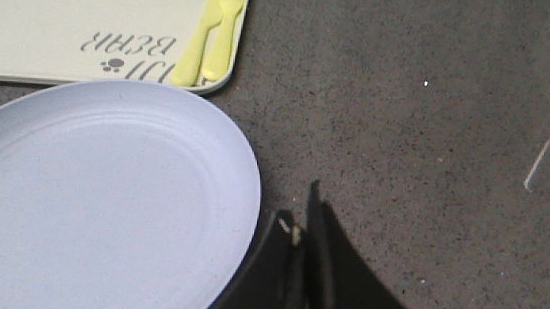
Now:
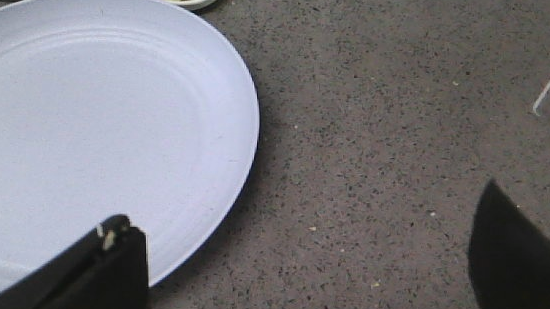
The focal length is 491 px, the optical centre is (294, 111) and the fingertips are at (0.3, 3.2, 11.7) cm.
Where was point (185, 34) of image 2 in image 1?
[194, 116]
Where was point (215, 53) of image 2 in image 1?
[221, 133]
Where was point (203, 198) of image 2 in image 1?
[207, 266]
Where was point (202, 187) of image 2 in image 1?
[207, 256]
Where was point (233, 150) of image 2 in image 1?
[236, 221]
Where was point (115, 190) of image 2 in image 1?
[126, 259]
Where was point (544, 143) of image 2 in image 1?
[524, 214]
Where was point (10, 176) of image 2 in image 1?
[30, 247]
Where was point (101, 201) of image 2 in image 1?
[114, 270]
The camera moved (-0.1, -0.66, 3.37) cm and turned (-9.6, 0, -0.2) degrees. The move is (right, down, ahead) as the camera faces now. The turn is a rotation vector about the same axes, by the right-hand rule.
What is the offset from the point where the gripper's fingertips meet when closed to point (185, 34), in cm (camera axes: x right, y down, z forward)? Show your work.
Match in image 1: (194, 116)
Lens distortion: small
With the camera's turn undone = (194, 116) rotated by (9.6, 0, 0.2) degrees = (193, 33)
Shift in x = 193 - 185 = 8 px, too small to triangulate
Estimated depth ≈ 34.2 cm
Right of the camera = (x - centre x) * depth / focal length = (185 - 294) * 34.2 / 491 = -7.6 cm
Down from the camera = (y - centre y) * depth / focal length = (34 - 111) * 34.2 / 491 = -5.4 cm
From the fingertips = (right, down, depth) - fingertips = (-7.6, -5.4, 34.2) - (0.3, 3.2, 11.7) = (-7.9, -8.6, 22.5) cm
Between the fingers? no
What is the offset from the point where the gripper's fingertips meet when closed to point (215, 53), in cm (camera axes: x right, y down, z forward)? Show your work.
Match in image 1: (221, 133)
Lens distortion: small
With the camera's turn undone = (221, 133) rotated by (9.6, 0, 0.2) degrees = (221, 50)
Shift in x = 221 - 215 = 6 px, too small to triangulate
Estimated depth ≈ 33.0 cm
Right of the camera = (x - centre x) * depth / focal length = (215 - 294) * 33.0 / 491 = -5.3 cm
Down from the camera = (y - centre y) * depth / focal length = (53 - 111) * 33.0 / 491 = -3.9 cm
From the fingertips = (right, down, depth) - fingertips = (-5.3, -3.9, 33.0) - (0.3, 3.2, 11.7) = (-5.6, -7.1, 21.3) cm
Between the fingers? no
